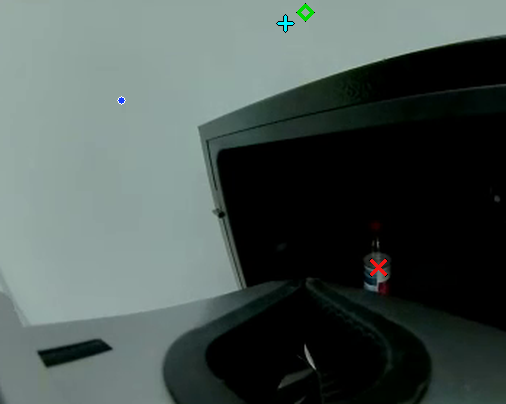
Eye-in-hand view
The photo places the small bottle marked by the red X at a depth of 0.399 m.
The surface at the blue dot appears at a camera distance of 0.618 m.
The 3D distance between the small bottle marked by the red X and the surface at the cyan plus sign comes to 0.652 m.
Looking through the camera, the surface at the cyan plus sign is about 0.473 m away.
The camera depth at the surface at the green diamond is 0.413 m.
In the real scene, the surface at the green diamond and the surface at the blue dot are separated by 0.595 m, point to point.
